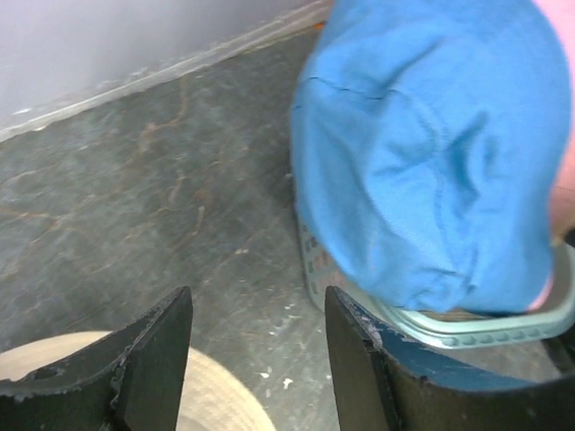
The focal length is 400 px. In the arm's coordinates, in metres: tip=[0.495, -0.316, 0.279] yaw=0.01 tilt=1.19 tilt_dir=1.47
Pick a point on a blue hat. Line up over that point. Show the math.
Blue hat: pixel (431, 112)
Going straight down, the gripper lands at: (190, 335)
Gap right in the image ≈ 0.087 m
Gap up in the image ≈ 0.090 m
Image right, in the arm's axes = (cos(yaw), sin(yaw)) = (cos(0.01), sin(0.01)) = (1.000, 0.010)
Image up, in the arm's axes = (-sin(yaw), cos(yaw)) = (-0.010, 1.000)
Move = gap right · image right + gap up · image up = 0.087 · (1.000, 0.010) + 0.090 · (-0.010, 1.000) = (0.086, 0.091) m
Target = tip + move = (0.495, -0.316) + (0.086, 0.091) = (0.581, -0.225) m
Distance to move = √(0.086² + 0.091²) = 0.125 m
Lined up already (within 0.02 m)? 0.125 ≥ 0.02, so no
